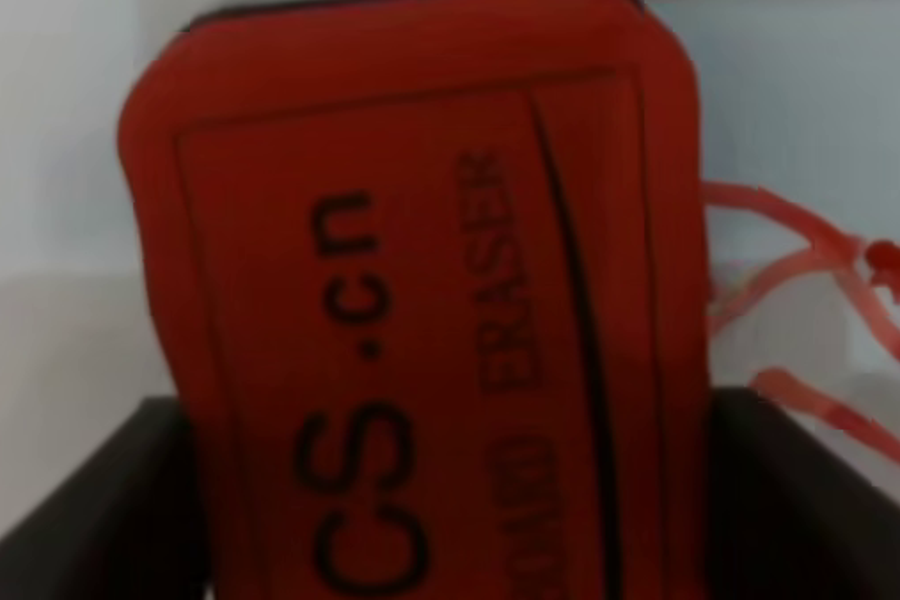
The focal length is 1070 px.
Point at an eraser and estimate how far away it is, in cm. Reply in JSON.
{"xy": [418, 283], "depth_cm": 10.6}
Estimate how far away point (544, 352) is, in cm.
10.8
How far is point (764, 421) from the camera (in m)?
0.105
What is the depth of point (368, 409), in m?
0.109
